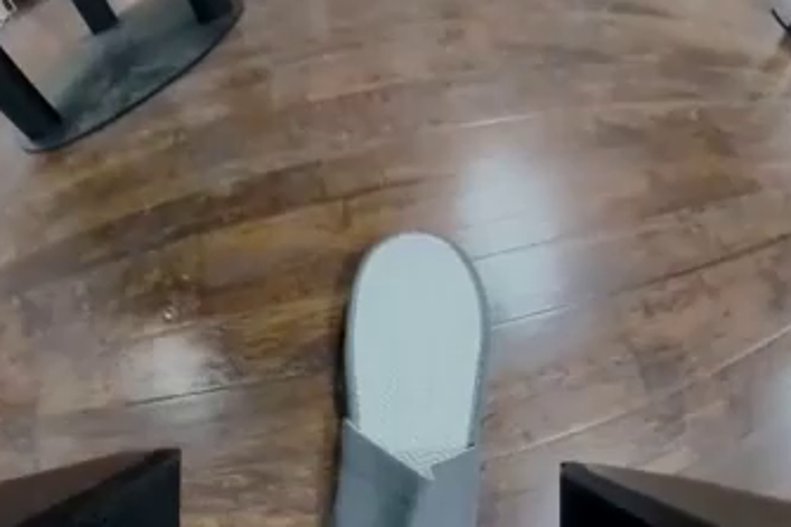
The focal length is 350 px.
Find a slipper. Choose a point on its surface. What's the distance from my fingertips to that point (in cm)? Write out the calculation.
Where the fingertips would meet: at (353, 460), depth: about 10.7 cm
Slipper: at (407, 438), depth: about 24.8 cm
Forward = object depth - fingertip depth = 24.8 - 10.7 = 14.1 cm
Right of the fingertips: about 3.0 cm
Down from the fingertips: about 5.3 cm
Distance = sqrt(forward^2 + right^2 + down^2) = sqrt(14.1^2 + 3.0^2 + 5.3^2) = 15.4 cm
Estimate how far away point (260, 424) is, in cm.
30.1
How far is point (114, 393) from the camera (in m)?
0.324
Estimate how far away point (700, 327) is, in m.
0.290
